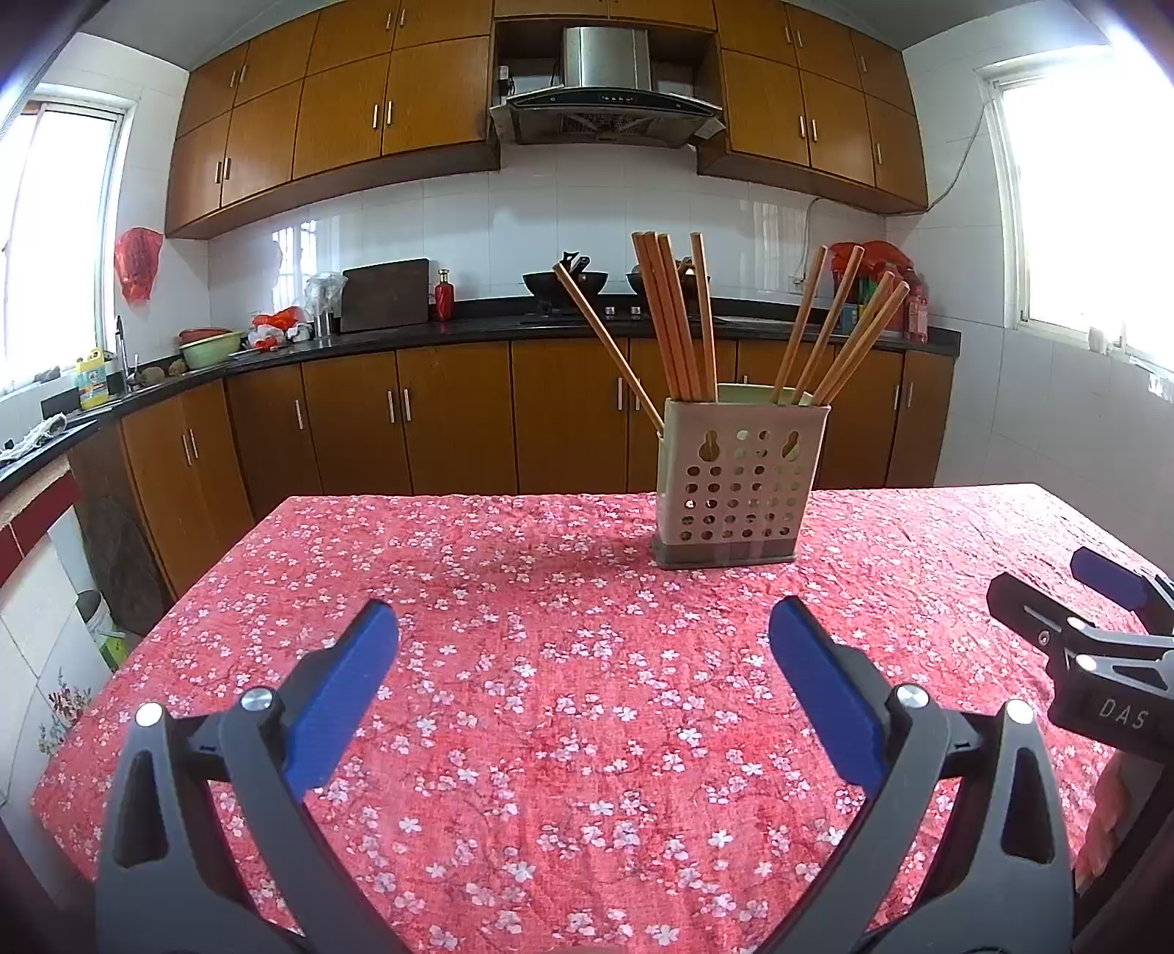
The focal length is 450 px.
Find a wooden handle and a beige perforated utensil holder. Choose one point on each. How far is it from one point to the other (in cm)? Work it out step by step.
Wooden handle: pixel (706, 395), depth ≈ 30.7 cm
Beige perforated utensil holder: pixel (739, 461), depth ≈ 33.1 cm
Difference across the image ≈ 5.6 cm
Depth difference = 33.1 - 30.7 = 2.4 cm
Total distance = sqrt(difference across the image^2 + depth difference^2) = sqrt(5.6^2 + 2.4^2) = 6.1 cm
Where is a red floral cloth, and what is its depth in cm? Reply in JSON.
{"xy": [585, 753], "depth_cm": 20.5}
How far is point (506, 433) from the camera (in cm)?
146.8
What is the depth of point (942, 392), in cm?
153.7
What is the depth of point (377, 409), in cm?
139.1
